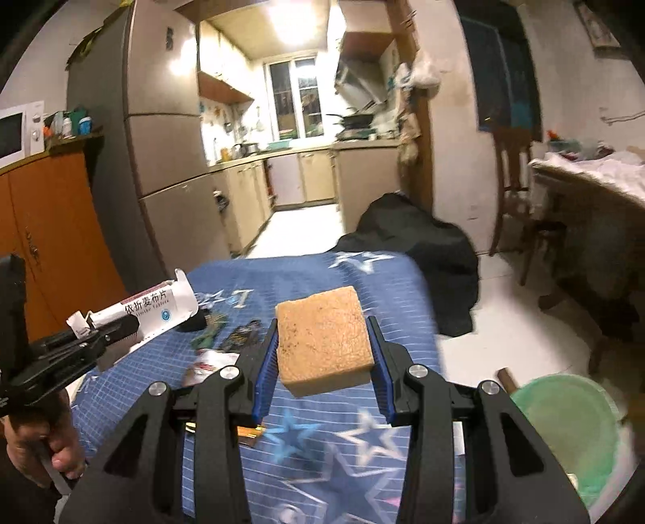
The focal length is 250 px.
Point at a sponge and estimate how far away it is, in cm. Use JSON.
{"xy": [323, 350], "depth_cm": 8.9}
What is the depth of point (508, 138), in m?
1.147
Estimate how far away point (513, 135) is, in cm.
112.8
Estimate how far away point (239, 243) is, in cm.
197.0
